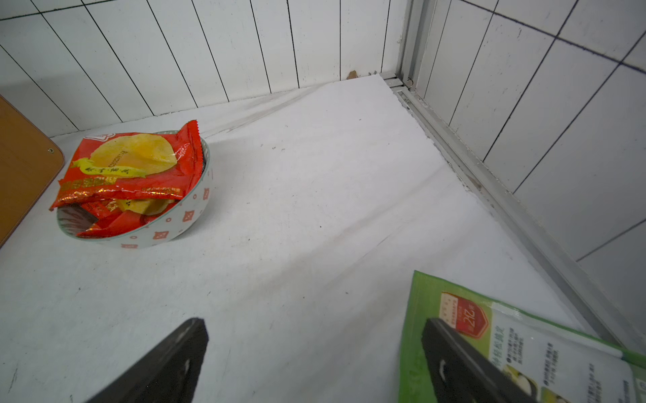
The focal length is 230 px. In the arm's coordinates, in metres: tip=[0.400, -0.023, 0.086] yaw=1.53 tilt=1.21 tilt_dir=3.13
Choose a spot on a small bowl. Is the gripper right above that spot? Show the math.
Small bowl: pixel (75, 219)
Spot straight below the gripper: (324, 363)
Gap right in the image ≈ -0.169 m
Gap up in the image ≈ 0.071 m
Image right, in the arm's axes = (cos(yaw), sin(yaw)) = (cos(1.53), sin(1.53)) = (0.041, 0.999)
Image up, in the arm's axes = (-sin(yaw), cos(yaw)) = (-0.999, 0.041)
Move = gap right * image right + gap up * image up = -0.169 * (0.041, 0.999) + 0.071 * (-0.999, 0.041) = (-0.078, -0.166) m
Target = tip + move = (0.400, -0.023) + (-0.078, -0.166) = (0.322, -0.189) m
Distance to move = sqrt((-0.078)^2 + (-0.166)^2) = 0.183 m
Lined up (within 0.02 m)? 0.183 >= 0.02, so no
